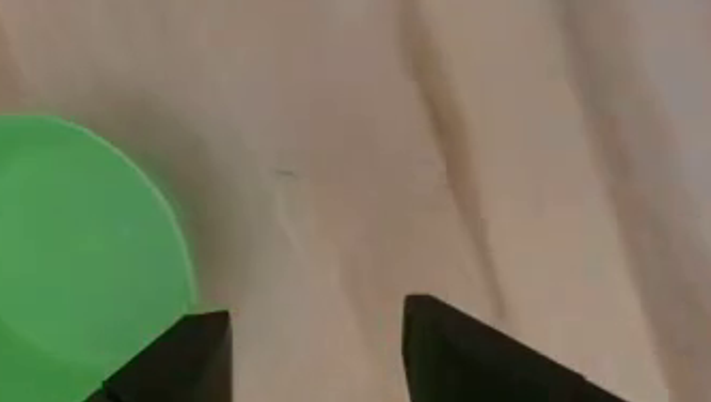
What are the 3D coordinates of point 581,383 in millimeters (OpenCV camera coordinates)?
(24, 20, 79)

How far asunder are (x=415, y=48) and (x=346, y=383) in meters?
0.130

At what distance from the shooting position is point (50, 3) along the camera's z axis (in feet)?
0.836

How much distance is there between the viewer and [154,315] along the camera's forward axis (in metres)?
0.264

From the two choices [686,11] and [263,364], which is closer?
[686,11]

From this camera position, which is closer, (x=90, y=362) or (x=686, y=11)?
(x=686, y=11)

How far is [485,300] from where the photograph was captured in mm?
266

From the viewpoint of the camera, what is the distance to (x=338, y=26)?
0.826 ft

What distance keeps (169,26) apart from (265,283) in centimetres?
10.5

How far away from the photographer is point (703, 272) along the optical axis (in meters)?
0.258

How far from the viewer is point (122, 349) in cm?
26.7

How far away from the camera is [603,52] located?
0.246 m

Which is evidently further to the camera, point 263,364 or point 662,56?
point 263,364

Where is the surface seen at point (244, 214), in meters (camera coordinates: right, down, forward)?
(-0.044, 0.005, 0.265)

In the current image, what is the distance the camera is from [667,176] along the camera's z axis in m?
0.253

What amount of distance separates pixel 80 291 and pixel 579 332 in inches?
7.50

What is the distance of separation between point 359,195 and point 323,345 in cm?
6.1

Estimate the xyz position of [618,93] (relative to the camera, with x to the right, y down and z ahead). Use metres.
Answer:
(0.087, -0.036, 0.248)

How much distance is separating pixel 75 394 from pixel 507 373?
0.746 feet

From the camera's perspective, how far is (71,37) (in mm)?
256

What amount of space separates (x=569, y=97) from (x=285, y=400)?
6.12 inches
